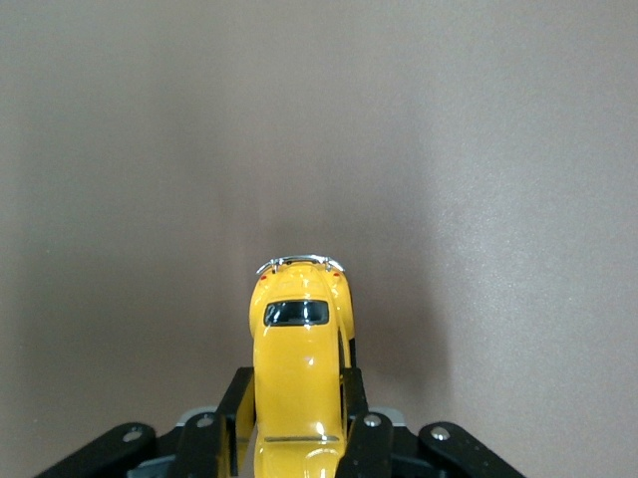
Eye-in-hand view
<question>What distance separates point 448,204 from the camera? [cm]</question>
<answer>I'd estimate 18 cm.</answer>
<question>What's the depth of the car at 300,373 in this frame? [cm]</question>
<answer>About 14 cm.</answer>
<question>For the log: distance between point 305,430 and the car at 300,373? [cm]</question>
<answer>It comes to 2 cm.</answer>
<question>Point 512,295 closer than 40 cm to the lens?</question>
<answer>Yes.</answer>
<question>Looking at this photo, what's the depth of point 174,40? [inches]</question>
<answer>It's roughly 8 in from the lens.</answer>
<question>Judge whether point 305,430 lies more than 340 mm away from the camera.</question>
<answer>No.</answer>
